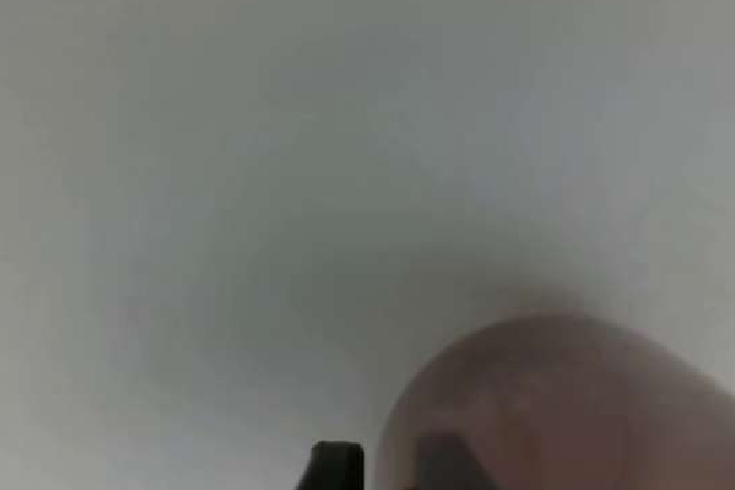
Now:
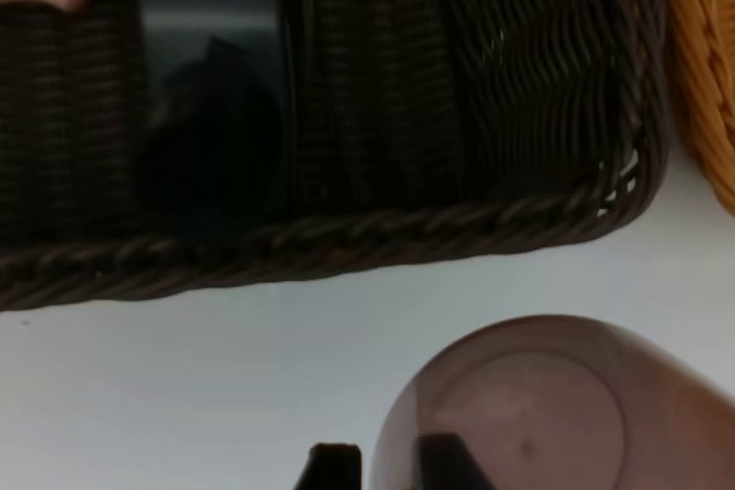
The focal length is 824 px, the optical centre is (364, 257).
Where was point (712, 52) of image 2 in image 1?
out of view
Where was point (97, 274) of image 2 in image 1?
out of view
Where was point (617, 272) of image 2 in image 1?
out of view
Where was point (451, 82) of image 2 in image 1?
out of view
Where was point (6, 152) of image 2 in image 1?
out of view
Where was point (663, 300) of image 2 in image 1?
out of view
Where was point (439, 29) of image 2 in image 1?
out of view
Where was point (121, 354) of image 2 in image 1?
out of view
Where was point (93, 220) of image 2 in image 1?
out of view
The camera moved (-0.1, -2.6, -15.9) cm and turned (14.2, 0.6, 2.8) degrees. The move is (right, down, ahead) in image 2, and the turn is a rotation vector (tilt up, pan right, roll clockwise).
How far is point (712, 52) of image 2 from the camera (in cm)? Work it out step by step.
In image 1: out of view, so can't triangulate
Depth ≈ 29.4 cm
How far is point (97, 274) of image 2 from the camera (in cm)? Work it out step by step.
In image 1: out of view, so can't triangulate
Depth ≈ 19.6 cm
